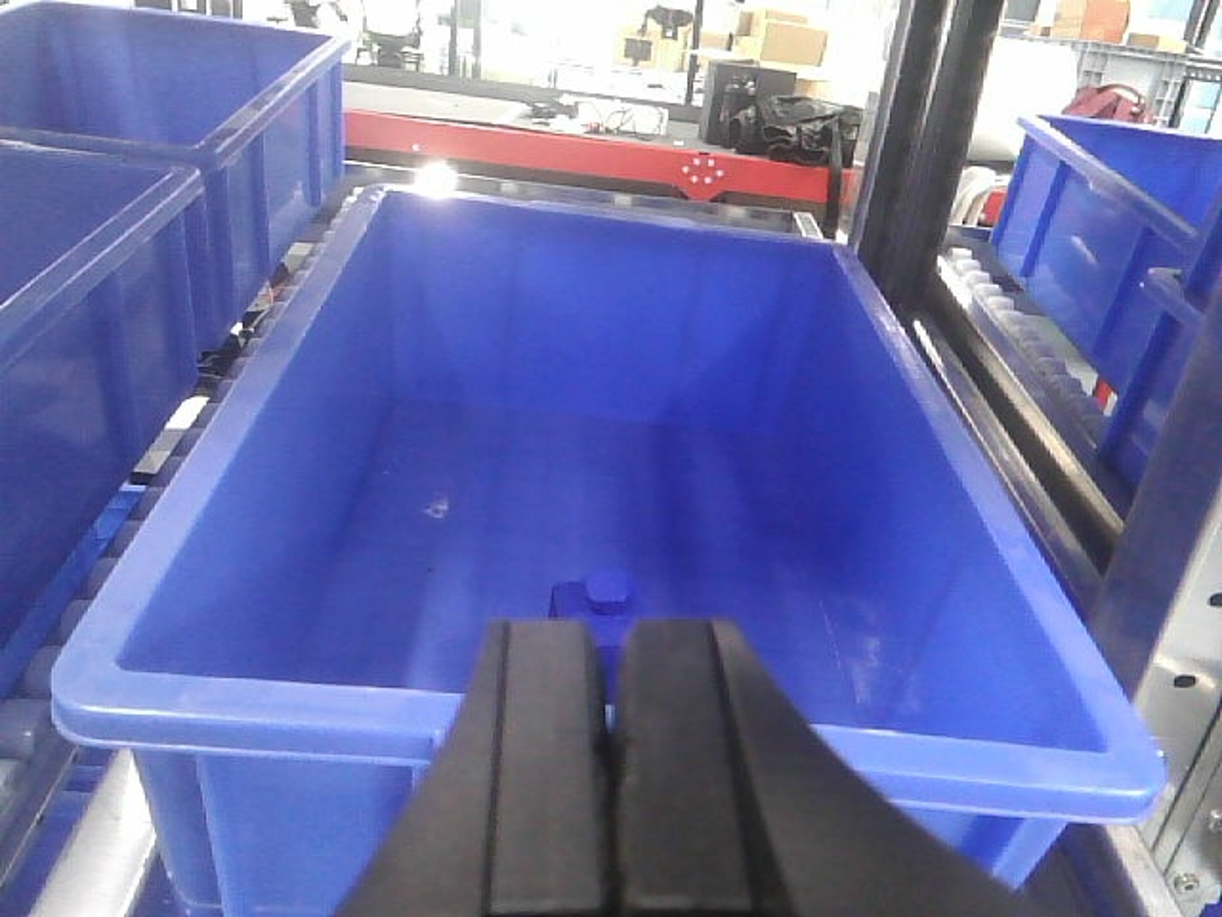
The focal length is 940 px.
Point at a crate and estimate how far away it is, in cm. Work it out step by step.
Pixel: (251, 461)
Opposite edges: (120, 562), (1020, 522)
Span in pixels = sqrt((1020 - 120)^2 + (562 - 522)^2) = 901 px
Actual span: about 36.0 cm
Distance = focal length * actual span / span in pixels = 940 * 36.0 / 901 = 37.6 cm
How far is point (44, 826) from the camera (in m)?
0.434
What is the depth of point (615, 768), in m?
0.089
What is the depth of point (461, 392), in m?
0.735
